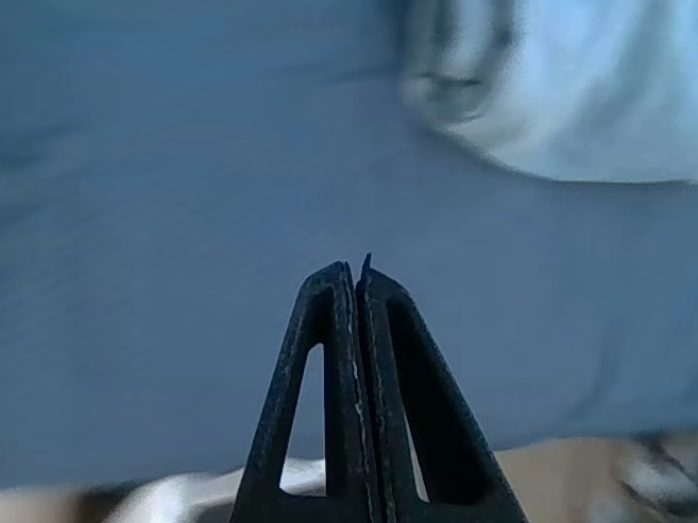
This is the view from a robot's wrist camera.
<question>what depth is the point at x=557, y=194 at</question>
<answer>46.7 centimeters</answer>
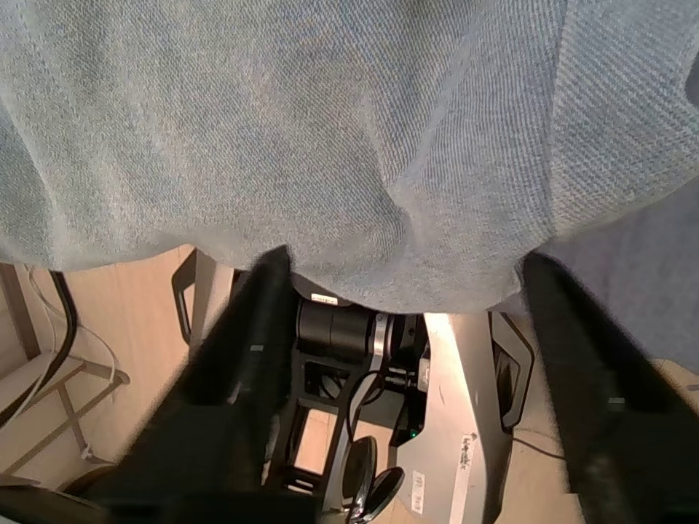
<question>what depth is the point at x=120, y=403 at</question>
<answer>152.5 centimeters</answer>
